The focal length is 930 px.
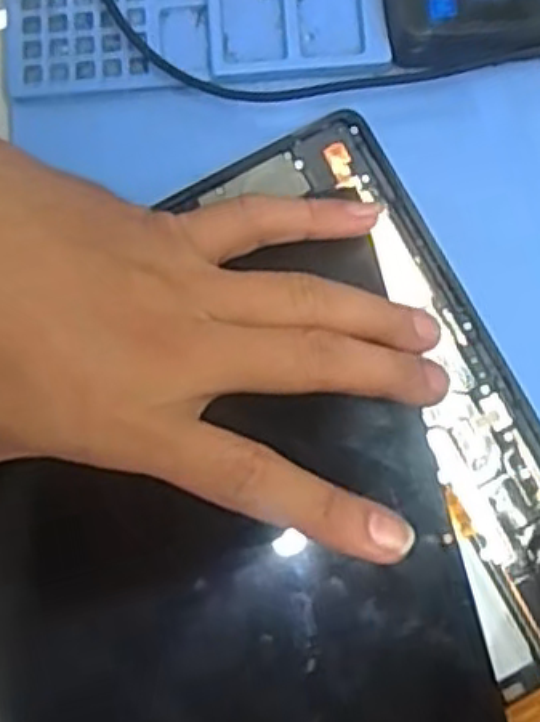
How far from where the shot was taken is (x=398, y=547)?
272mm

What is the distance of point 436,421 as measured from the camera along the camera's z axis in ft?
1.13

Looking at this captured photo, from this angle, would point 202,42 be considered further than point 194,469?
Yes

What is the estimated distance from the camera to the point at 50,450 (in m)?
0.29

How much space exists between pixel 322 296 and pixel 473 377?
78mm

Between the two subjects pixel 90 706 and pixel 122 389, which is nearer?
pixel 122 389

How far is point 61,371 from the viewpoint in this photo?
0.27m

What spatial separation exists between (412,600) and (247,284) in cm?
12.1

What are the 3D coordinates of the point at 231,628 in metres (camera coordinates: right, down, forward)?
(-0.013, 0.090, 0.332)

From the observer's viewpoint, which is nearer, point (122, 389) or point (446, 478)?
point (122, 389)

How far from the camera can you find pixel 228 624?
333 millimetres

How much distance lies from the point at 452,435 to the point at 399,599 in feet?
0.20

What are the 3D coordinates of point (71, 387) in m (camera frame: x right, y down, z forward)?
(-0.058, 0.007, 0.274)

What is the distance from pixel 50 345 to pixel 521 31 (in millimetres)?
204

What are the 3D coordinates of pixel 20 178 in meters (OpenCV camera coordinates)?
(-0.074, -0.054, 0.273)

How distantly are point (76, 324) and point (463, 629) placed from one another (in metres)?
0.17

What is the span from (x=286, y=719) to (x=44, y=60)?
259 millimetres

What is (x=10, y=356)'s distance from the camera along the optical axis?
10.65 inches

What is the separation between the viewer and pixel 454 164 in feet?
1.18

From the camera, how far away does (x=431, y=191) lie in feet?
1.18

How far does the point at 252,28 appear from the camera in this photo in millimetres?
359
